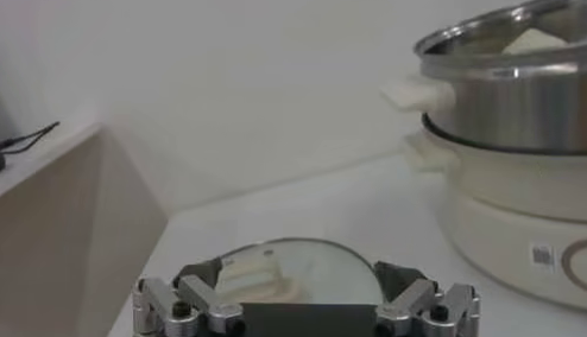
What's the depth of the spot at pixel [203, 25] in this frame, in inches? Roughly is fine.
25 in
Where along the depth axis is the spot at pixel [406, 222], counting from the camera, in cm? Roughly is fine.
51 cm
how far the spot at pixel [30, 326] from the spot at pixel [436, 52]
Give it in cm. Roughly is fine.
98 cm
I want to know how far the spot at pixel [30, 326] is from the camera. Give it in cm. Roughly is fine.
85 cm
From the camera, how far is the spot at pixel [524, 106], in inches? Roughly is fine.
11 in
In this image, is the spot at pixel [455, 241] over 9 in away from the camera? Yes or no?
yes
